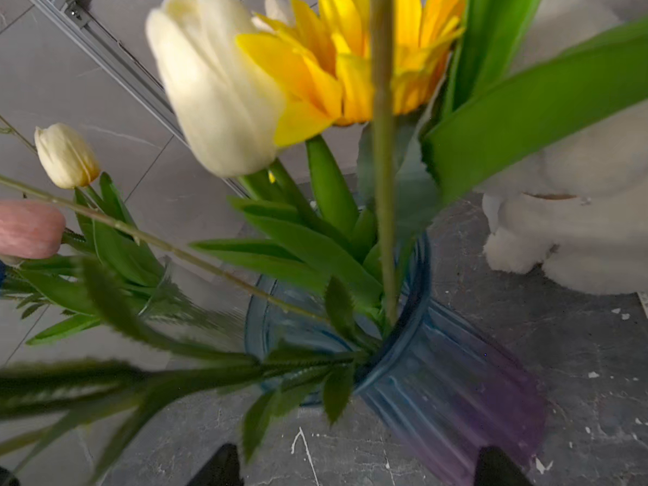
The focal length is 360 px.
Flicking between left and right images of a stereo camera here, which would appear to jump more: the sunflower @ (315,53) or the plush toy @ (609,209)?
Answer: the sunflower
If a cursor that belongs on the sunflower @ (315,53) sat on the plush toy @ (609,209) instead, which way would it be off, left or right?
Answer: right
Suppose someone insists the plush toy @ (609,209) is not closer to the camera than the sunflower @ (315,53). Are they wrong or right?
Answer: right
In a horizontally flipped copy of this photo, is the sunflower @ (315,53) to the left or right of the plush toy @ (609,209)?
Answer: right
